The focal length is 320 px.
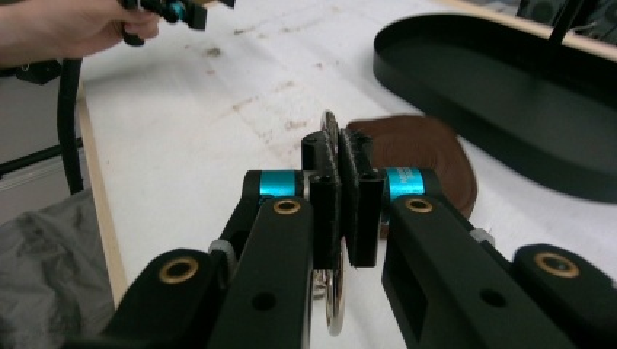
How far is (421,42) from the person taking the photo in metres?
0.397

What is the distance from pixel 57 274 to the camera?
32.2 cm

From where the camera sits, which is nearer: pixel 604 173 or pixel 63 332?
pixel 604 173

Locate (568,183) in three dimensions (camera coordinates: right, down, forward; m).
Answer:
(0.183, 0.007, 0.221)

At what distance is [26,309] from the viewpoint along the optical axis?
0.290 metres

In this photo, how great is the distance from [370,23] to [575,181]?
337 mm

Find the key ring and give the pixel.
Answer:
(333, 137)

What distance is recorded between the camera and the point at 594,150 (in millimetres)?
253

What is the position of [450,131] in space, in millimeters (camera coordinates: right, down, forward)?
(110, -33, 245)

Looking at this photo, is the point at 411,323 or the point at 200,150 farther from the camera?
the point at 200,150

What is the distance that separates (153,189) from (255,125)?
110 millimetres

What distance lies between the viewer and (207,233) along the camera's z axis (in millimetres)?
234

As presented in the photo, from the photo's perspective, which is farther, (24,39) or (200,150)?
(24,39)

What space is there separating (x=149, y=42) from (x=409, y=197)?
20.70 inches

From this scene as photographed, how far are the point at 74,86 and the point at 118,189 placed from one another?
0.713 feet

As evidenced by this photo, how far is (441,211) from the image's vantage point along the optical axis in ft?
0.236

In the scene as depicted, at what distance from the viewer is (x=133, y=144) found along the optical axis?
314mm

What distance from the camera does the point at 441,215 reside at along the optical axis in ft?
0.230
